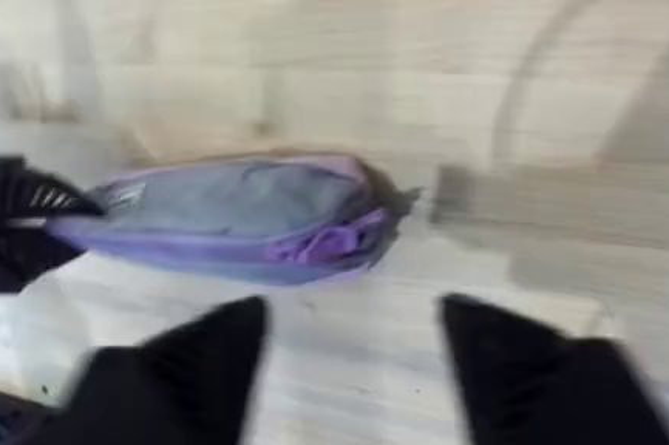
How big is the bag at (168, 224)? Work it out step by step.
Real size ≈ 21.7 cm
Edges: (47, 229), (388, 216)
Size in pixels = √((388 − 47)² + (229 − 216)²) = 341 px
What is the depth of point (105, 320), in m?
0.507
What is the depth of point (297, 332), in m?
0.432
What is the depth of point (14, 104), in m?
0.463
